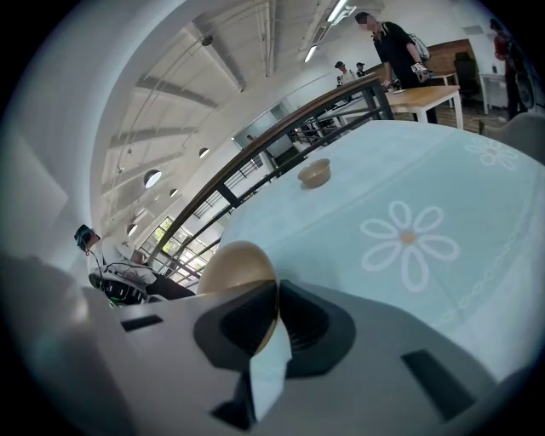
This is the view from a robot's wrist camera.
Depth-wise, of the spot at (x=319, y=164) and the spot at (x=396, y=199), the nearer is the spot at (x=396, y=199).
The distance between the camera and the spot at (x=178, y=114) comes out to 289.7 centimetres.
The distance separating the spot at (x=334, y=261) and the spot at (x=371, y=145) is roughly 43.5 centimetres.
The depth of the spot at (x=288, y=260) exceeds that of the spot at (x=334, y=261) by 6.2 centimetres.
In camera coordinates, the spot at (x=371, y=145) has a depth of 35.5 centimetres.
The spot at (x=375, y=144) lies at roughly 34.2 centimetres from the camera.
